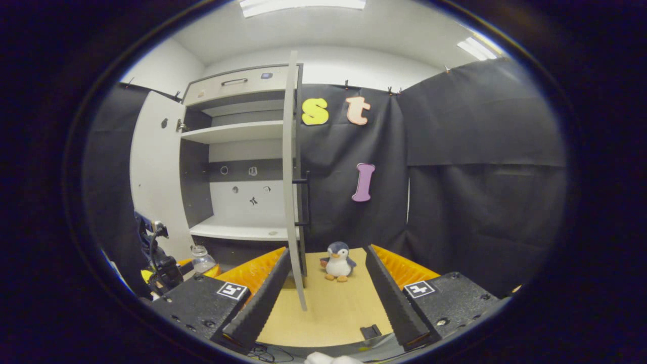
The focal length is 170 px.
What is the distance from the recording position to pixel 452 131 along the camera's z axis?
65.1 centimetres

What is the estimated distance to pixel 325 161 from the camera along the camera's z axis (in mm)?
1113

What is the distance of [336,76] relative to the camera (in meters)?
1.04

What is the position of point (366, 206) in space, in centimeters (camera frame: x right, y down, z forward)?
(31.6, 17.8, 117.8)

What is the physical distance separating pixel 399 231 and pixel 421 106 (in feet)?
3.61

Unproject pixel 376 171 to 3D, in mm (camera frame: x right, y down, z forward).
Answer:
(385, -112, 1151)

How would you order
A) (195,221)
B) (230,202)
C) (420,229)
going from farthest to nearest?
(420,229)
(230,202)
(195,221)

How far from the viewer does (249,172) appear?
766mm

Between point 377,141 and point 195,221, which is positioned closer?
point 195,221

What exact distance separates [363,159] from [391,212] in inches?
20.11

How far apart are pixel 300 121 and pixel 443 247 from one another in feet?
3.81

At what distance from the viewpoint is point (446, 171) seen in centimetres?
76.0

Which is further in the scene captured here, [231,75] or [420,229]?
[420,229]

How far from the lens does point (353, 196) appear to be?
1.17 metres

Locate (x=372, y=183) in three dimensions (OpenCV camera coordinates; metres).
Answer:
(0.360, -0.023, 1.163)

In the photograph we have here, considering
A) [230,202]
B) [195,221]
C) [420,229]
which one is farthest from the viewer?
[420,229]

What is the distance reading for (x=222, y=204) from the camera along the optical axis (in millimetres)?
753

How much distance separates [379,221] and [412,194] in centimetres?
34.7

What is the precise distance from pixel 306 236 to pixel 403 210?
783 millimetres

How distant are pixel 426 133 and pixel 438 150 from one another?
16.4 cm

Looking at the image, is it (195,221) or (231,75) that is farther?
(195,221)

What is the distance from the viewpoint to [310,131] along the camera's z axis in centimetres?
108.7

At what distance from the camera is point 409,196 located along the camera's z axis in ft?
3.74
